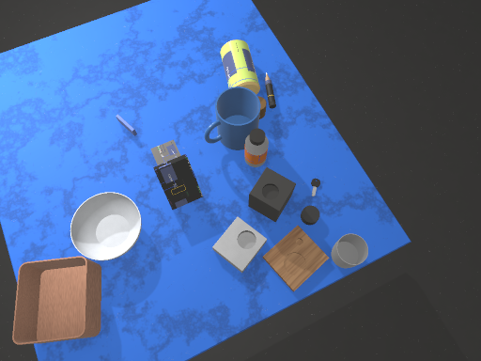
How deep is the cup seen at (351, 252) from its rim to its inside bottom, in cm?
5.1 cm

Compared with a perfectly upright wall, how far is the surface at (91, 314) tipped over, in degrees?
0°

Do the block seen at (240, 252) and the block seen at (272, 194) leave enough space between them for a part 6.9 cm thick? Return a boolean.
false

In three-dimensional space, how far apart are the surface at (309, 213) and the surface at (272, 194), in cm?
9.3 cm

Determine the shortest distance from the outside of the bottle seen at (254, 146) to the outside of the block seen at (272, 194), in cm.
3.4 cm

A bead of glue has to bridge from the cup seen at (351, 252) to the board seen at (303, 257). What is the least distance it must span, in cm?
0.6 cm

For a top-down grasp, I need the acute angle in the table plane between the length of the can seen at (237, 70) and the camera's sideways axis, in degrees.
77°

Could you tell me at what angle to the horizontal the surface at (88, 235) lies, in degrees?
39°

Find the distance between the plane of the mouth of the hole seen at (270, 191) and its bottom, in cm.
0.8 cm

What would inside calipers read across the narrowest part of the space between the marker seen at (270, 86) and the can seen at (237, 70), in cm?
2.2 cm

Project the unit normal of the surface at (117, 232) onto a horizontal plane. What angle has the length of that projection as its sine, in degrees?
0°

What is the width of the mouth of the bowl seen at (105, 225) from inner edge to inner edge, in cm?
12.7 cm

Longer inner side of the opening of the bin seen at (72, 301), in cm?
12.6 cm

